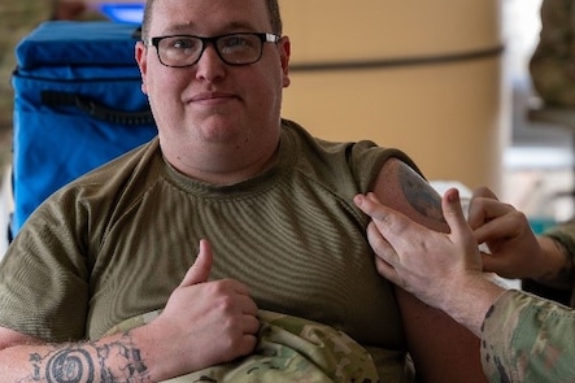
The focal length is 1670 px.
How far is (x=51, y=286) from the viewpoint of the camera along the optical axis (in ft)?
6.69

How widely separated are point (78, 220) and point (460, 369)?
51 cm

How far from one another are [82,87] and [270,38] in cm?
68

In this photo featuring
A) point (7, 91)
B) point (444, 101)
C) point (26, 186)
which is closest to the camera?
point (26, 186)

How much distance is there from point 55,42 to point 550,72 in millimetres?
3963

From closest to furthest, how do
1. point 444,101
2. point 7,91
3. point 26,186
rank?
1. point 26,186
2. point 7,91
3. point 444,101

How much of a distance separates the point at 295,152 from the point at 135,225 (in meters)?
0.24

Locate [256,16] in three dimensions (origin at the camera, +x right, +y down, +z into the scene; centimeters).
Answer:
(-4, -22, 213)

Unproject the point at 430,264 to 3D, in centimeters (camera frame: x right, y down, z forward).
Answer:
(16, 8, 191)

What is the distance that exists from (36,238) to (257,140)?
0.30 m

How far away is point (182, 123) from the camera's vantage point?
212cm

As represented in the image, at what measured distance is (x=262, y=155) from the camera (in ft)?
7.06

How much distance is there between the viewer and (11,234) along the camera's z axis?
119 inches

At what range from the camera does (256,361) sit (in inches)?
75.6

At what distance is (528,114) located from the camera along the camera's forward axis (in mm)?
6497

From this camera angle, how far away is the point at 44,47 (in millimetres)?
2765

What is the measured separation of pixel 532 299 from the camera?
5.78ft

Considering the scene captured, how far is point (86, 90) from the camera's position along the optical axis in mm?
2753

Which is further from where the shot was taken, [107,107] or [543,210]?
[543,210]

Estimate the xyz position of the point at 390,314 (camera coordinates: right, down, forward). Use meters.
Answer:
(0.13, 0.15, 2.06)

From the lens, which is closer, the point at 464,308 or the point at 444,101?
the point at 464,308

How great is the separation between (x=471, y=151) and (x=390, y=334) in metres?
4.15

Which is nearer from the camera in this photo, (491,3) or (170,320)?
(170,320)
